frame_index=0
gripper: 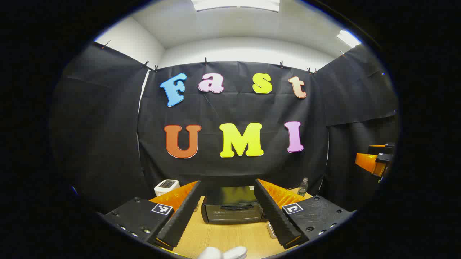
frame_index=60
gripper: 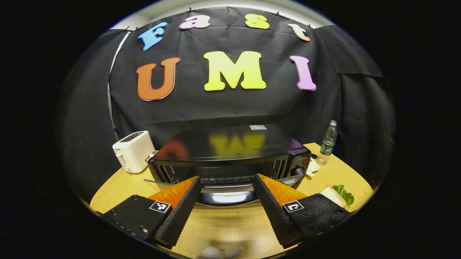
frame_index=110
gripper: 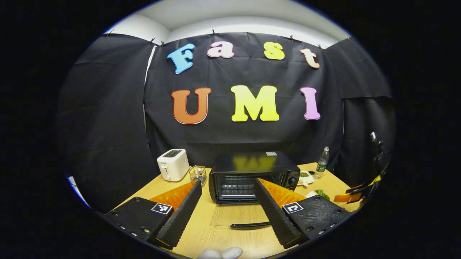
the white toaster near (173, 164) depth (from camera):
50.2 cm
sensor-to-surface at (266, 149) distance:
74.8 cm
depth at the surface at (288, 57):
68.4 cm
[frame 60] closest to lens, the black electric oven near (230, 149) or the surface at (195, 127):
the black electric oven near (230, 149)
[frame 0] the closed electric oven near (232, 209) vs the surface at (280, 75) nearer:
the closed electric oven near (232, 209)
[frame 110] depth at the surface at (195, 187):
12.0 cm
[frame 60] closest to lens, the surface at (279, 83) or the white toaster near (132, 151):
the white toaster near (132, 151)
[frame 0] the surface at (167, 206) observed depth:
6.4 cm
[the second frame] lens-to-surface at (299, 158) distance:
17.5 cm
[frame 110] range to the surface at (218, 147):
77.2 cm
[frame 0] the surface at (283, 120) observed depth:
87.2 cm
